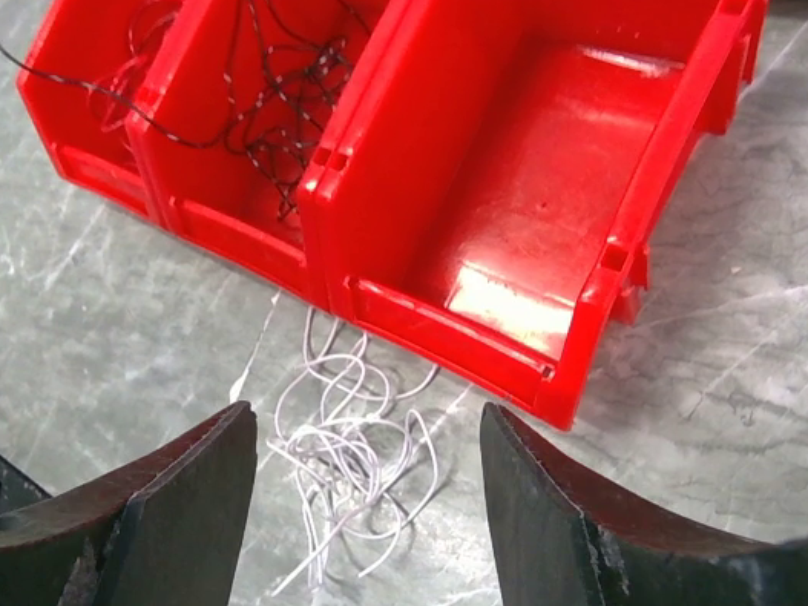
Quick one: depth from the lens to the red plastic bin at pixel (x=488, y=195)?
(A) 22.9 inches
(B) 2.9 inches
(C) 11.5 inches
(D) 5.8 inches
(C) 11.5 inches
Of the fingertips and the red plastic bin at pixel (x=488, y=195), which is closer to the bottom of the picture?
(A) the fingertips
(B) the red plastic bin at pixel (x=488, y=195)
(A) the fingertips
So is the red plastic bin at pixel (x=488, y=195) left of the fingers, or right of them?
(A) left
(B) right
(B) right
